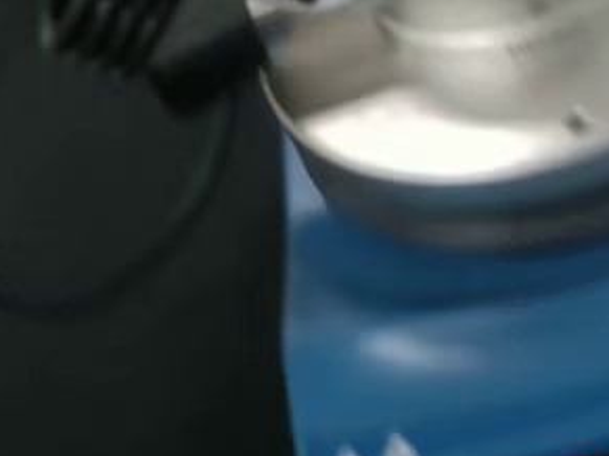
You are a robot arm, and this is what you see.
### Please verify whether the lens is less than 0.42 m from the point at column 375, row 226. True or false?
true

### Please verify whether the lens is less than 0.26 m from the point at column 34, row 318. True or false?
false

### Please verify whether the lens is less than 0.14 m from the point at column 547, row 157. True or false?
false

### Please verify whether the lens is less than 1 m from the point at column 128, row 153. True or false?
true

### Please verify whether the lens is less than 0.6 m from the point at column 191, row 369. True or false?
true

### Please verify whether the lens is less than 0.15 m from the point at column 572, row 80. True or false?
false

